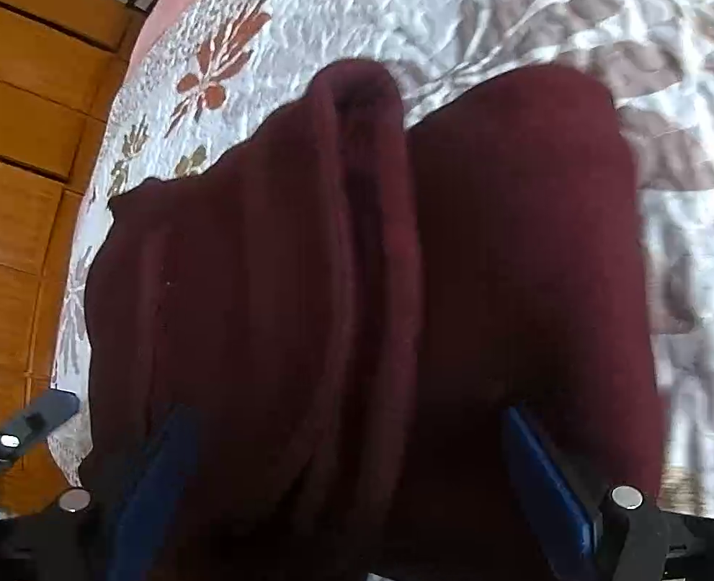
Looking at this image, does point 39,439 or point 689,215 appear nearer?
point 689,215

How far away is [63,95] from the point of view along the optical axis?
1.546 m

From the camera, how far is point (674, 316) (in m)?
0.112

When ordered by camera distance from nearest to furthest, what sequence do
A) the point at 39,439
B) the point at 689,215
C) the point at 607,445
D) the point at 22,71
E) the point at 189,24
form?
the point at 607,445 < the point at 689,215 < the point at 39,439 < the point at 189,24 < the point at 22,71

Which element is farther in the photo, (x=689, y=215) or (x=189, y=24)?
(x=189, y=24)

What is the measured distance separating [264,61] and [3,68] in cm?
194.4

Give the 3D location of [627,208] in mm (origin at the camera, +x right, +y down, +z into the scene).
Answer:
(74, -22, 103)

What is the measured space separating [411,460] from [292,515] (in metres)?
0.046

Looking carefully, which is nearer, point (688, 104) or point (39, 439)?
point (688, 104)

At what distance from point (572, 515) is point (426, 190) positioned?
0.098 meters

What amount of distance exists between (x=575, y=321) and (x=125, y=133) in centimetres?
66.3

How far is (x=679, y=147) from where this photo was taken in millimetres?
118

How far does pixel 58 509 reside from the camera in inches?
2.53

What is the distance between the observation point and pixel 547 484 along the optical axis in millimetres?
80

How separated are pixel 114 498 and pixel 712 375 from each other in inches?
6.22

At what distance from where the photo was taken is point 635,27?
0.131m

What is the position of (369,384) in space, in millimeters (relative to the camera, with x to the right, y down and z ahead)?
(4, 27, 127)

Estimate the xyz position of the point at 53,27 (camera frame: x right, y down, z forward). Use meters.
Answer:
(-1.468, -1.281, 1.484)

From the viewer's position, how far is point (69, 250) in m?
1.530

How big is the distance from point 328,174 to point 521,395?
0.089 meters

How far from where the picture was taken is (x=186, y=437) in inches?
4.28

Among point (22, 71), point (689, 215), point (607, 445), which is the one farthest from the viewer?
point (22, 71)

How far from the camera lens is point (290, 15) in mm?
314
